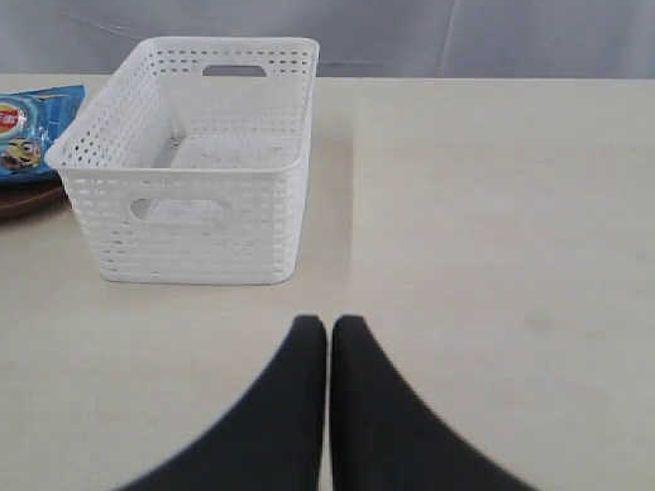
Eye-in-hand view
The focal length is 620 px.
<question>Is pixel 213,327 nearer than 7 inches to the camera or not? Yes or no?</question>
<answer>No</answer>
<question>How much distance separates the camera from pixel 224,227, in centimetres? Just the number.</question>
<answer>36.5</answer>
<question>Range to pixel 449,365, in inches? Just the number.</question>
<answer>14.0</answer>
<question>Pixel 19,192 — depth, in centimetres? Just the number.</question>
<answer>46.8</answer>
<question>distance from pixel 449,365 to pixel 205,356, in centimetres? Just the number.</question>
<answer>13.7</answer>
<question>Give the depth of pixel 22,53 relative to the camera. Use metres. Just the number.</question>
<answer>1.019</answer>
